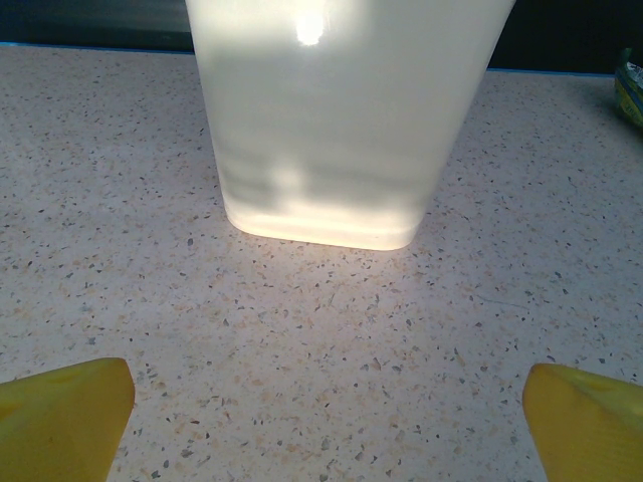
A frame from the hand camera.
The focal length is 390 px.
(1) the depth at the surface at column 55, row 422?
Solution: I'd estimate 2.7 inches.
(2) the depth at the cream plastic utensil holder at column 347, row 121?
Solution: I'd estimate 6.5 inches.
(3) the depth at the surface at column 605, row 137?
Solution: I'd estimate 13.1 inches.
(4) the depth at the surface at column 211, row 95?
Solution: I'd estimate 6.6 inches.
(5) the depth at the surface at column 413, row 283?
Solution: I'd estimate 8.4 inches.
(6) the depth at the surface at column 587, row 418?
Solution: I'd estimate 2.8 inches.
